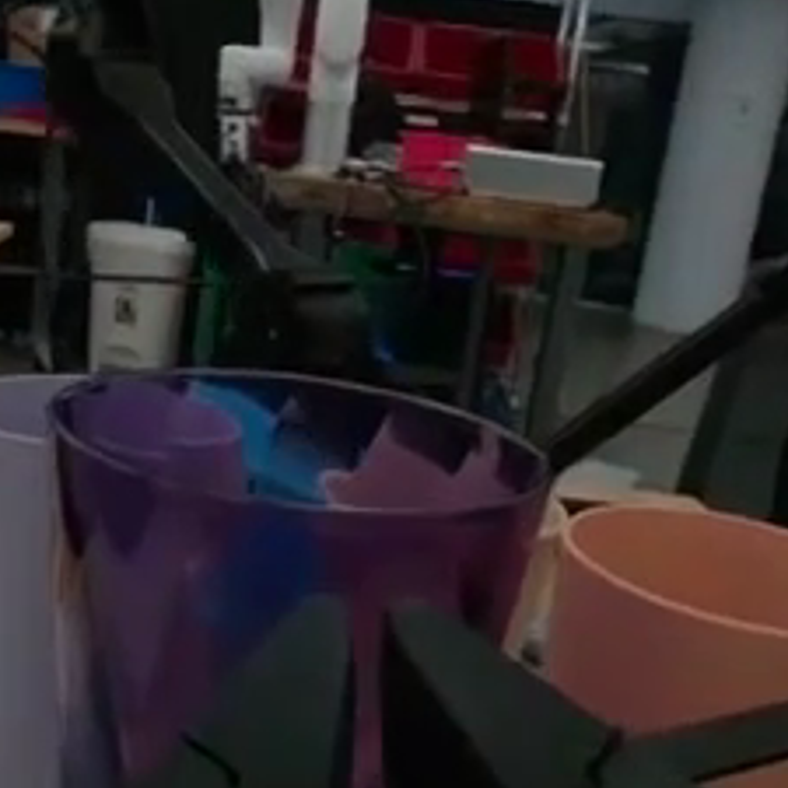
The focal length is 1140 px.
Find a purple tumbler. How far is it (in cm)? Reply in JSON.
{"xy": [204, 446], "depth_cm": 25.0}
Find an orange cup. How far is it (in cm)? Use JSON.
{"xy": [709, 656], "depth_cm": 23.2}
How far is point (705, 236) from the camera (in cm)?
562.9
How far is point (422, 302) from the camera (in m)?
3.627
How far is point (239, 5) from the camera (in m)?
4.927
